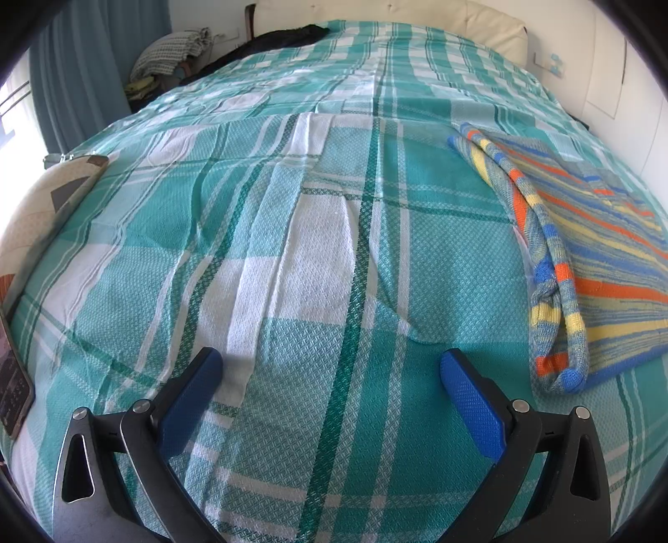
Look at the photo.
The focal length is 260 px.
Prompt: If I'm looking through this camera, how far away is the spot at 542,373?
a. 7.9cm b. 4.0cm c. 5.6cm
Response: a

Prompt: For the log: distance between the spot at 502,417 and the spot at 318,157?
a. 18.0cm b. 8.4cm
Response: a

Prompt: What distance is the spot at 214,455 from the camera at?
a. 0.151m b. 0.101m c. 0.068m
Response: c

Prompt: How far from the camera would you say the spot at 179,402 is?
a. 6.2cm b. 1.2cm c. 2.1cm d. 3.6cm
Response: a

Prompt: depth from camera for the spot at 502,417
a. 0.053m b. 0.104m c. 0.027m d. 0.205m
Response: a

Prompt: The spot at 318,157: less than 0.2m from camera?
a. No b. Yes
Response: b

